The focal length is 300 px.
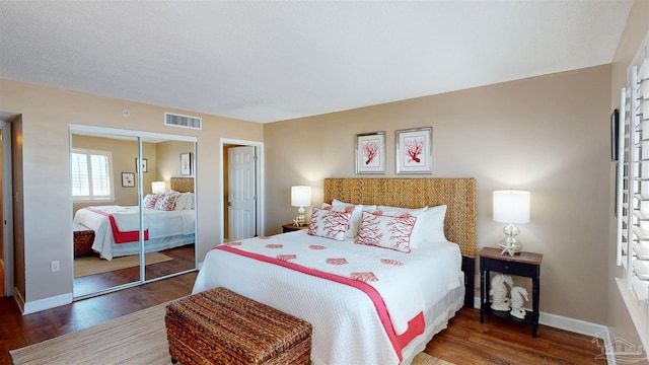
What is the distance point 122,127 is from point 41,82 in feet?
2.79

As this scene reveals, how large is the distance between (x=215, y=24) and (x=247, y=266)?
1.81 meters

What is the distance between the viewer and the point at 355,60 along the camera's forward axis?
2.53 m

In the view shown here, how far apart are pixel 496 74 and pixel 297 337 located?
2840 millimetres

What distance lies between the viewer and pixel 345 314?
1.87 meters

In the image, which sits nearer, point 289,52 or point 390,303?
point 390,303

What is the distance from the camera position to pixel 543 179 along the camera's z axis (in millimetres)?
2924

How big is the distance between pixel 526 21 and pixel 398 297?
6.43 ft

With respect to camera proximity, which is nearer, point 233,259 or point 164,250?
point 233,259

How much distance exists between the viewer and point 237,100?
3.83 metres

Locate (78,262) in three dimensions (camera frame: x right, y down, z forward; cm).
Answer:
(-284, 92, 352)

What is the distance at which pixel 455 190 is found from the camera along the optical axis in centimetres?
337

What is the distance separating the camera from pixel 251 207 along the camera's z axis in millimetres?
5480

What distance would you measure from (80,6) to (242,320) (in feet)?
6.90

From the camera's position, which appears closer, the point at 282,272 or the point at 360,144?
the point at 282,272

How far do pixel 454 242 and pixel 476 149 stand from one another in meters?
1.04

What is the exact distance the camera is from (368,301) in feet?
6.19

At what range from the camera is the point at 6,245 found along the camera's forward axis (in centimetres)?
360

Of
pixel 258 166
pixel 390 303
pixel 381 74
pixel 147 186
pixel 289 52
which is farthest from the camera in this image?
pixel 258 166

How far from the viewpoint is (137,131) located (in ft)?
12.9

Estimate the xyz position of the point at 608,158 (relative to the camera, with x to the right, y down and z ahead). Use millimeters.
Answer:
(2437, -204, 2613)

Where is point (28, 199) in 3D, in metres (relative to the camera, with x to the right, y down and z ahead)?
(-3.03, 0.17, 3.13)

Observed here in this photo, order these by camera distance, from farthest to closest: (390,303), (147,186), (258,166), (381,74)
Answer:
1. (258,166)
2. (147,186)
3. (381,74)
4. (390,303)
